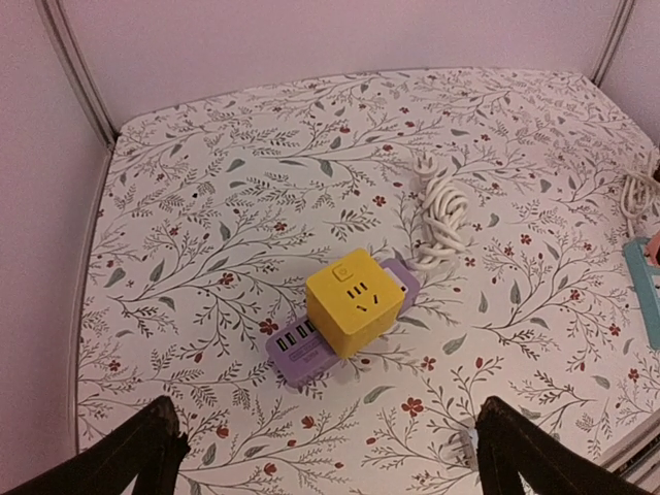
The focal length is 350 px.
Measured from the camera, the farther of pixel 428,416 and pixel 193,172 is pixel 193,172.
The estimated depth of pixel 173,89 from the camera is 557 millimeters.
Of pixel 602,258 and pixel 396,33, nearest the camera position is pixel 602,258.
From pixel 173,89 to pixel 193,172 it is 212 millimeters.
